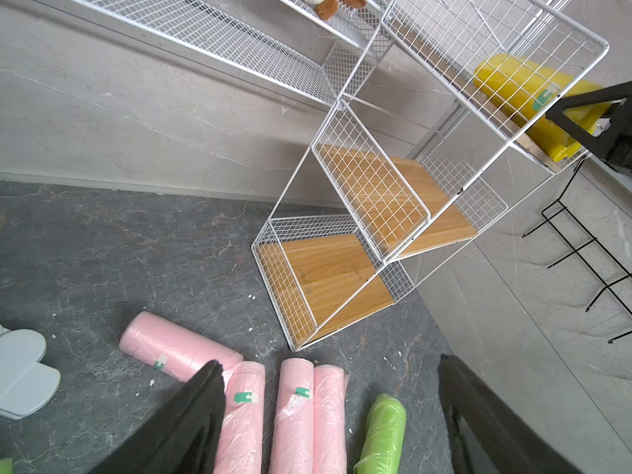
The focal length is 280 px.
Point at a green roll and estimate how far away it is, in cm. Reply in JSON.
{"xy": [392, 425], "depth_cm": 40.7}
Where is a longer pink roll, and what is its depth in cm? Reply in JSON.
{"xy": [329, 454], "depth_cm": 34.4}
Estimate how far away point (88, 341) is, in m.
0.316
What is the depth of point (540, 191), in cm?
60.6
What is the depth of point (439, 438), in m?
0.497
